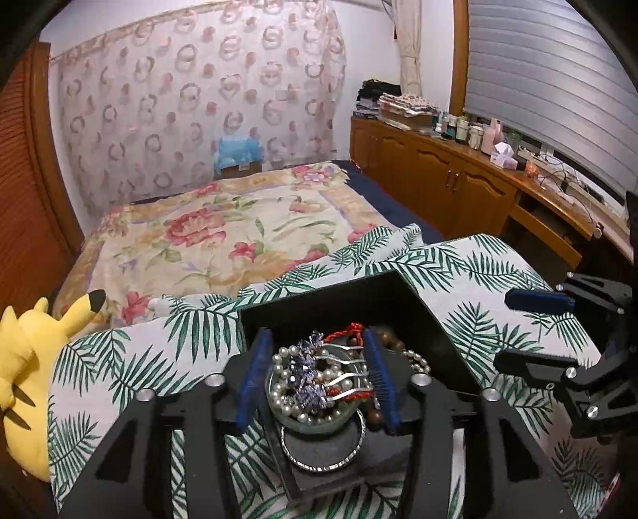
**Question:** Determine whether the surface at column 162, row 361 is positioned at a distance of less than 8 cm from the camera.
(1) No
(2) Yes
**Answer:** (1) No

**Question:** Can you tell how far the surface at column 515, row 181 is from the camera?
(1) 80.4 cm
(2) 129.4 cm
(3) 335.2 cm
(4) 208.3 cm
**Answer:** (1) 80.4 cm

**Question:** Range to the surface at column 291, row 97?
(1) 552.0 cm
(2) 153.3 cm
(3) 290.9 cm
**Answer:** (2) 153.3 cm

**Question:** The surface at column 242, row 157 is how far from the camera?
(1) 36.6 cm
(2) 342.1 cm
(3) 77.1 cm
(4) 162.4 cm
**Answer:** (4) 162.4 cm

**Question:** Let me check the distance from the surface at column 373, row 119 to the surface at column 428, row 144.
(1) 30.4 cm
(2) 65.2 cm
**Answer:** (2) 65.2 cm

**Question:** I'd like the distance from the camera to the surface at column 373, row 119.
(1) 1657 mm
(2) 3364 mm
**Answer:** (1) 1657 mm

